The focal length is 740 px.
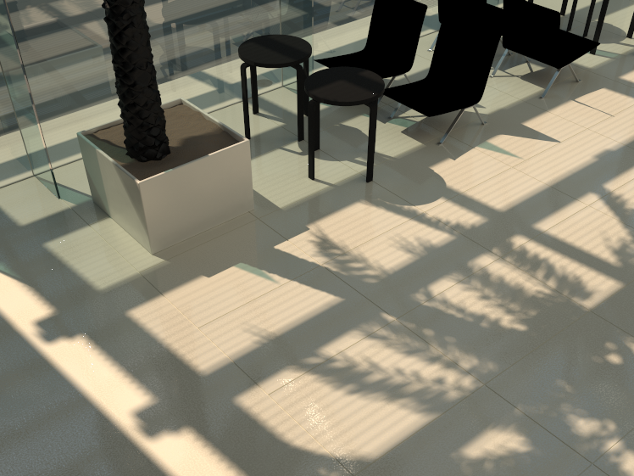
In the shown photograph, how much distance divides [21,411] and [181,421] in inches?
40.3

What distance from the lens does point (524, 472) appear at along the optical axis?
4.14 metres

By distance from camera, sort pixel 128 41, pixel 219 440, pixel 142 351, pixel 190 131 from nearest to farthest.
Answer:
pixel 219 440 < pixel 142 351 < pixel 128 41 < pixel 190 131

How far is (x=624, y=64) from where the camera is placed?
8.74 metres

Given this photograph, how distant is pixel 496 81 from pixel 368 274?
372 cm

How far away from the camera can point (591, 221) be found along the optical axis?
6206 mm

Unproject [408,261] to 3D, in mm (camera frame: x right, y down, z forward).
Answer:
(705, 189, 5770)

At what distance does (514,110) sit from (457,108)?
3.03ft

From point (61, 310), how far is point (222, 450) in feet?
5.92

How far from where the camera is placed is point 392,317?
524cm

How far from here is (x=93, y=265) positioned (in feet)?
18.8

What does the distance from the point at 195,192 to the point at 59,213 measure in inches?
52.1

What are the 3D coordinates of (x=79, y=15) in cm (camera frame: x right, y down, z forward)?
(-199, -183, 648)

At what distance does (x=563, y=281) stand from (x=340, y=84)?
2.48 metres

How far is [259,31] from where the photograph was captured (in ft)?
25.5

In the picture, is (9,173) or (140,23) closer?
(140,23)

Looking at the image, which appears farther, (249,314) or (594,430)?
(249,314)

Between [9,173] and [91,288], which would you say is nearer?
[91,288]

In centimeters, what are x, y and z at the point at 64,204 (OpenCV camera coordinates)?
(-217, -28, 643)

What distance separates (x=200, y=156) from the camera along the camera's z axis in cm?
584

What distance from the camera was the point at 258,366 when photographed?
4.84 m

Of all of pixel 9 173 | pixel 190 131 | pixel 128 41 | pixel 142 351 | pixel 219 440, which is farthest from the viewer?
pixel 9 173

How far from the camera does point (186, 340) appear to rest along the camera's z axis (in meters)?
5.04
